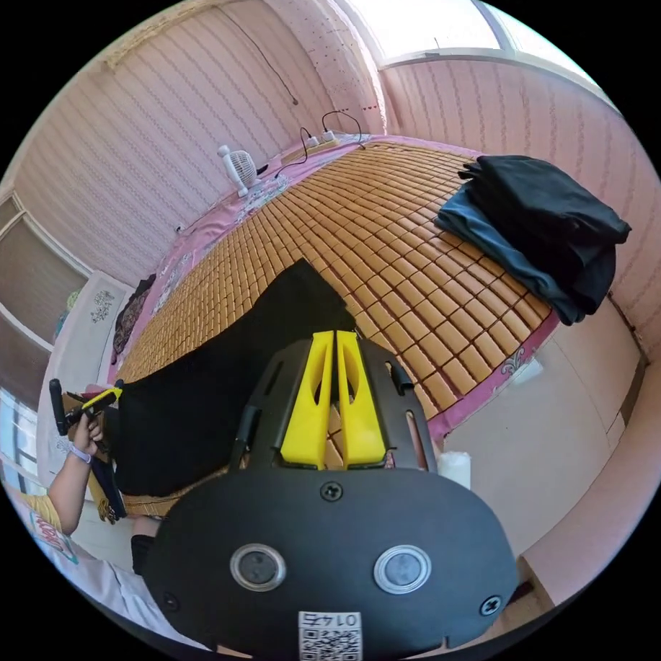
Which is further into the scene, the woven bamboo mat @ (388, 225) or the spot at (196, 252)? Not visible? Then just say "absent".
=> Looking at the woven bamboo mat @ (388, 225) and the spot at (196, 252), the one further back is the spot at (196, 252).
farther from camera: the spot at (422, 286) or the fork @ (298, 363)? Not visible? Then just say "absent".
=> absent
Distance of the spot at (453, 365) relative to the spot at (231, 309), in millimeters?
=> The actual distance between the spot at (231, 309) and the spot at (453, 365) is close to 457 mm.
